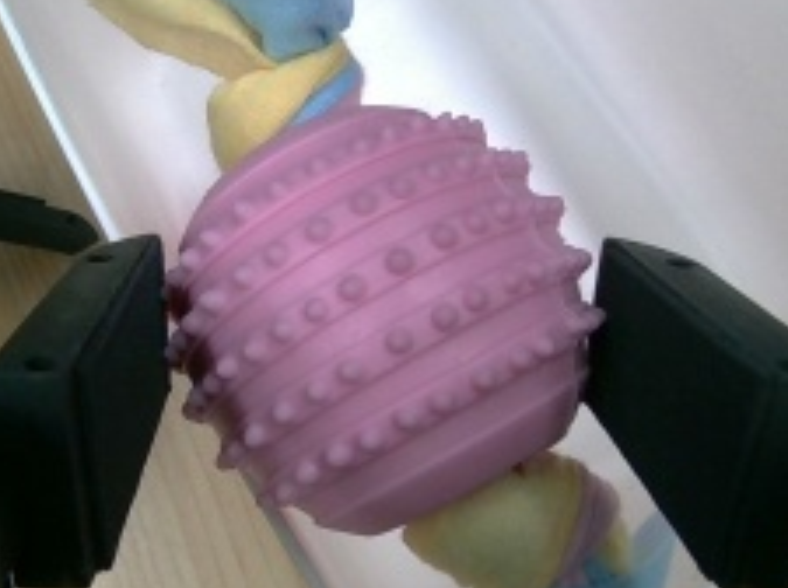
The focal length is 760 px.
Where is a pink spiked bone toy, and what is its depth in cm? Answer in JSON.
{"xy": [383, 313], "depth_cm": 8.3}
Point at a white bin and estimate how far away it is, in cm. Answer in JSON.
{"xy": [737, 26], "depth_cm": 21.7}
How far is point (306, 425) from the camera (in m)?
0.085
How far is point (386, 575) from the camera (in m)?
0.232
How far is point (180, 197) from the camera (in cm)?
26.8
